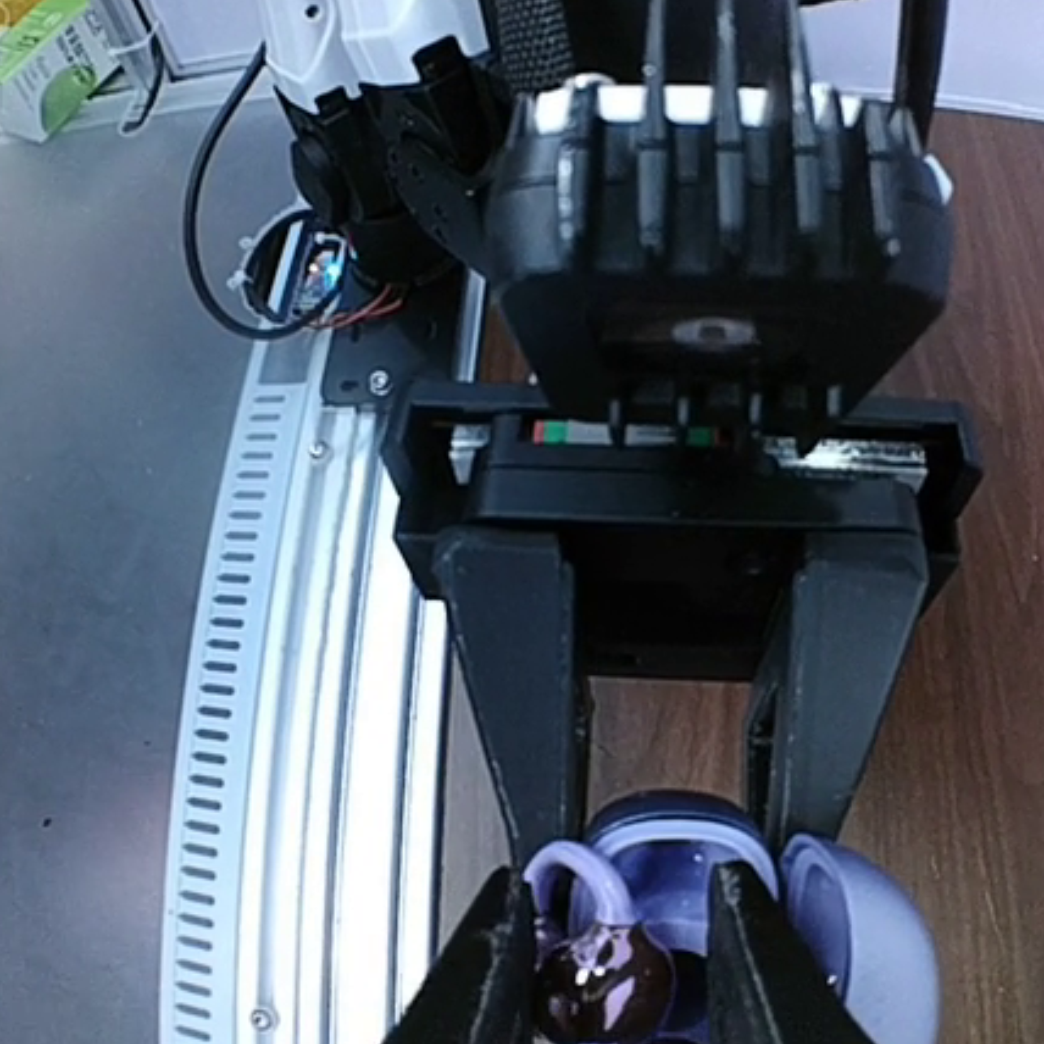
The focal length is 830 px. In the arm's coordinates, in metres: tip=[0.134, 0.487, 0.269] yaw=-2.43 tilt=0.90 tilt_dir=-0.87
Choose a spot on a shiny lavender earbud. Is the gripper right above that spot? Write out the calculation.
Shiny lavender earbud: at (606, 979)
Going straight down, the gripper lands at: (622, 904)
Offset right in the picture ≈ -0.001 m
Offset up in the picture ≈ -0.009 m
Picture right, in the arm's axes = (cos(yaw), sin(yaw)) = (cos(-2.43), sin(-2.43)) = (-0.757, -0.653)
Picture up, in the arm's axes = (-sin(yaw), cos(yaw)) = (0.653, -0.757)
Move = offset right × picture right + offset up × picture up = -0.001 × (-0.757, -0.653) + (-0.009) × (0.653, -0.757) = (-0.005, 0.007) m
Target = tip + move = (0.134, 0.487) + (-0.005, 0.007) = (0.129, 0.494) m
Length of the move = √((-0.005)² + 0.007²) = 0.009 m
Lined up (within 0.02 m)? 0.009 < 0.02, so yes
